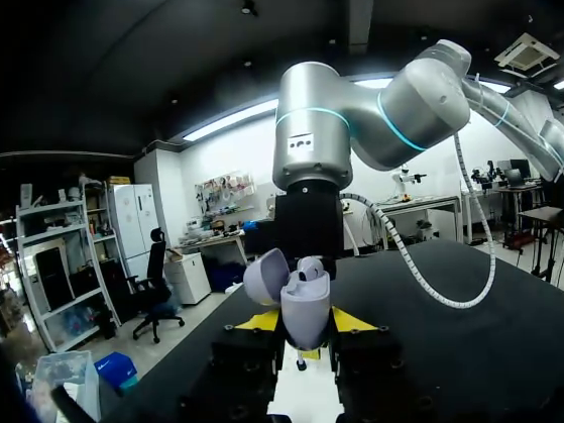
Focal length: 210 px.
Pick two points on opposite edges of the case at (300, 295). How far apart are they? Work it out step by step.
True span ≈ 4.9 cm
Edge pixels: (263, 255), (326, 324)
Apparent span = √((326 − 263)² + (324 − 255)²) = 93 px
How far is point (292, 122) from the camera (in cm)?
22.2
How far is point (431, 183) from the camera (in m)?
2.645
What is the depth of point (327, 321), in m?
0.106
